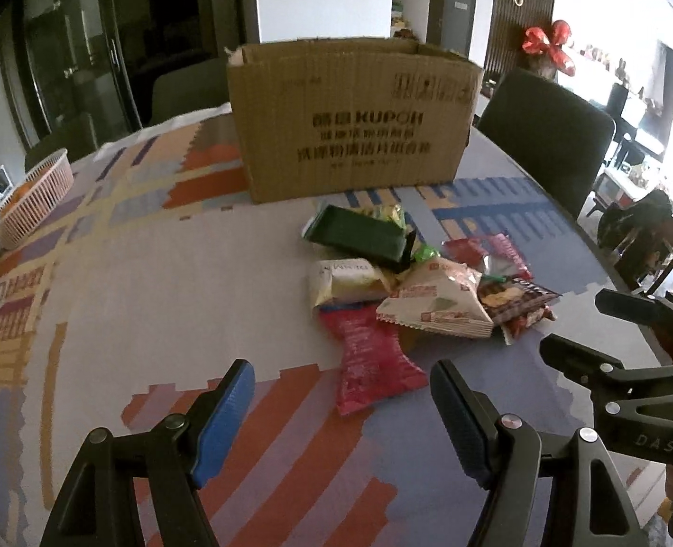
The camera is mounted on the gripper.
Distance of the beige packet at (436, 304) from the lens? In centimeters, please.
15.8 centimeters
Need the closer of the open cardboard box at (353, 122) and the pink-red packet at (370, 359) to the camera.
The pink-red packet
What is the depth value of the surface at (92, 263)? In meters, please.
0.254 meters
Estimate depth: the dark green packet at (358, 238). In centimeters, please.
23.3 centimeters
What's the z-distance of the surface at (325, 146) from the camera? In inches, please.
10.0 inches
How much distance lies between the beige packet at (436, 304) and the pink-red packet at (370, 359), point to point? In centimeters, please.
4.9 centimeters
